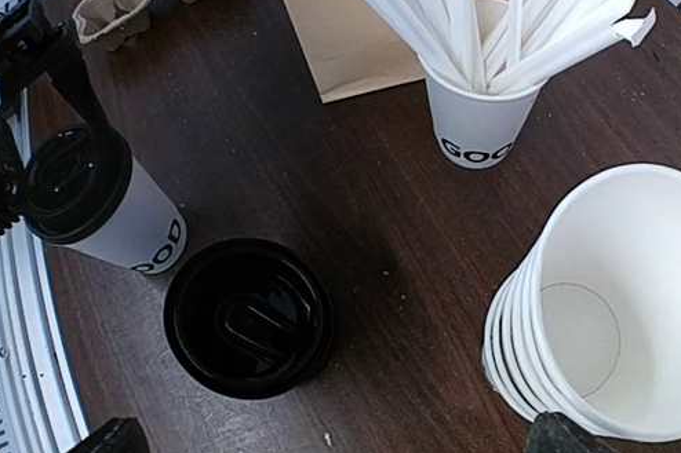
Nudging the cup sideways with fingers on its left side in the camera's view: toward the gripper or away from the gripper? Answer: toward the gripper
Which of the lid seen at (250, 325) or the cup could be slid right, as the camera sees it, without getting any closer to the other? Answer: the lid
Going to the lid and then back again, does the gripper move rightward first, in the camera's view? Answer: no
